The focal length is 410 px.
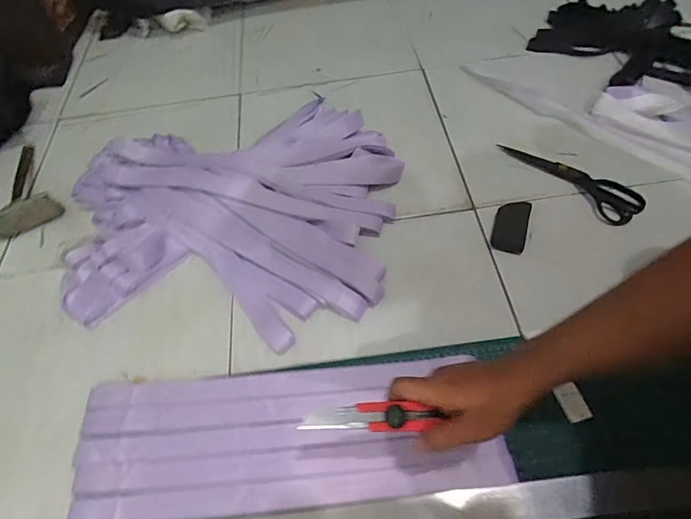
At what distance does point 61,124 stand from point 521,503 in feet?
3.395

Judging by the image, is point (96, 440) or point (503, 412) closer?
point (503, 412)

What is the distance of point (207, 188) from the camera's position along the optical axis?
0.633 m

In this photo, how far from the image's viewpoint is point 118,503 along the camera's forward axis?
466 mm

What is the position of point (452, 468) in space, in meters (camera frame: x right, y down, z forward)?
(0.121, 0.236, 0.468)

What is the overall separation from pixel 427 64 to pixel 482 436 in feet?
2.480

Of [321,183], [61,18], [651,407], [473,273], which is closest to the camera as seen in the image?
[651,407]

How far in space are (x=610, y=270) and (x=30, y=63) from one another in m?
1.203

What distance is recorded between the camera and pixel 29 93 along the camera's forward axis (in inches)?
35.94

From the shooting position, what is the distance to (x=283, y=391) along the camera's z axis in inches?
20.71

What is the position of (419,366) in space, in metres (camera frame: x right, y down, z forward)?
(0.094, 0.138, 0.529)

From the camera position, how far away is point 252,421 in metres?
0.509

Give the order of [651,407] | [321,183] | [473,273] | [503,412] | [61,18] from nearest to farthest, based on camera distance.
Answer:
[503,412] → [651,407] → [473,273] → [321,183] → [61,18]

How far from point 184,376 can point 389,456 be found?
29.1 cm

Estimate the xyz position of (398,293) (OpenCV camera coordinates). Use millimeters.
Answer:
(77, 50, 601)

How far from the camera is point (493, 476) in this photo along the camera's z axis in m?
0.459

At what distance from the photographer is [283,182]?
661 millimetres

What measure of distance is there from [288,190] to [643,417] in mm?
546

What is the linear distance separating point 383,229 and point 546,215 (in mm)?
260

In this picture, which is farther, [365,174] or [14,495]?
[365,174]

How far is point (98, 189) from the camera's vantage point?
700 millimetres

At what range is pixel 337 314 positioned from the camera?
57.9 cm
